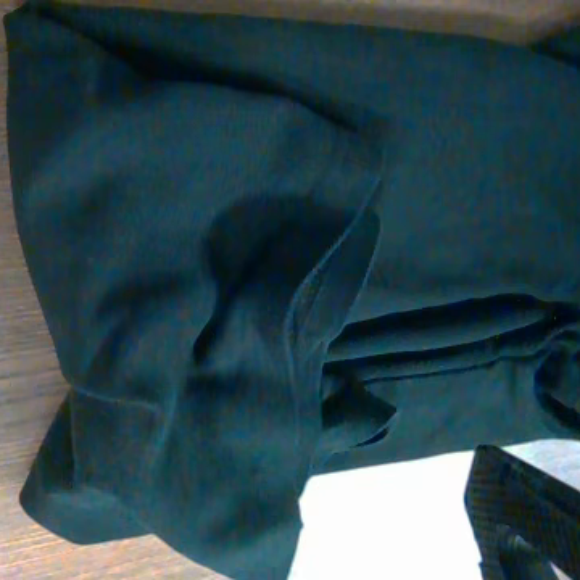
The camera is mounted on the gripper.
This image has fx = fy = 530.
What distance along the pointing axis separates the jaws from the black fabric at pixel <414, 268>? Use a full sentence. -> Depth-wise, along the approach, the black fabric at pixel <414, 268> lies in front of the fingers by 14.4 cm.
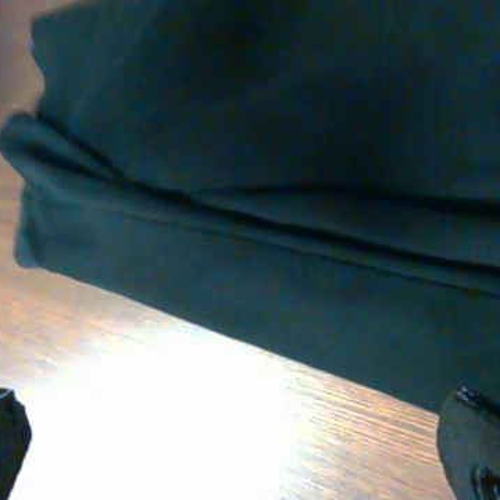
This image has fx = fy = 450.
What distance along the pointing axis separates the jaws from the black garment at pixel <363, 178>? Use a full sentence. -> Depth-wise, along the approach, the black garment at pixel <363, 178> lies in front of the fingers by 13.2 cm.
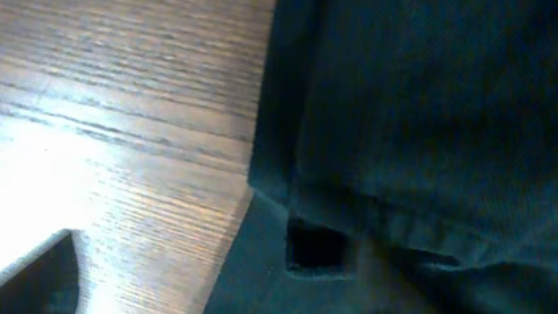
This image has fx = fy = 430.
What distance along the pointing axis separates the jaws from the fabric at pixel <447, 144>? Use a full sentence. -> Depth-wise, along the approach, the fabric at pixel <447, 144> lies in front of the fingers by 2.5 cm.
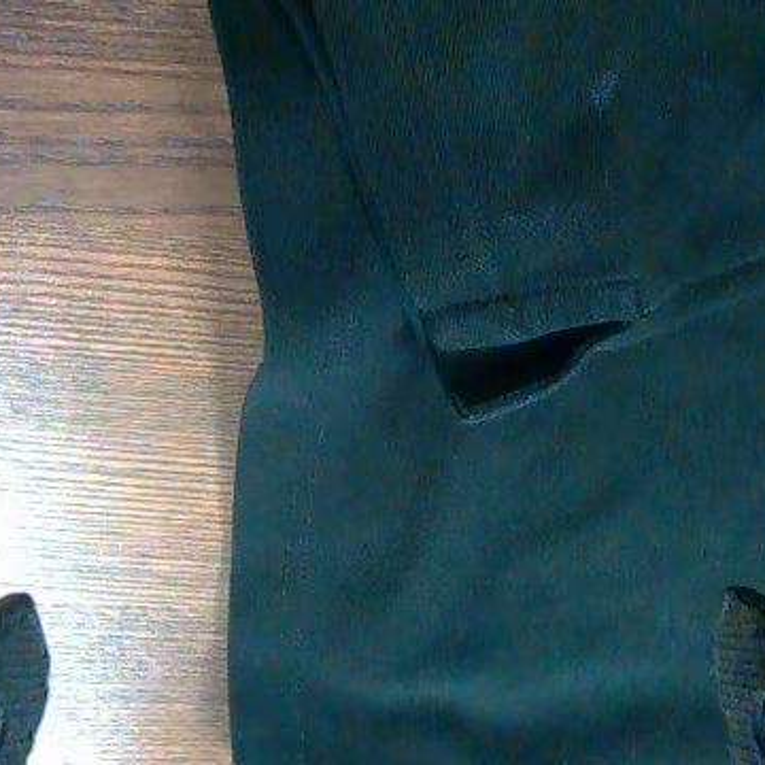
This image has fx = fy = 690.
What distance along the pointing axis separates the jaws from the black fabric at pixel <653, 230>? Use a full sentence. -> Depth-wise, along the approach, the black fabric at pixel <653, 230> lies in front of the fingers by 8.5 cm.
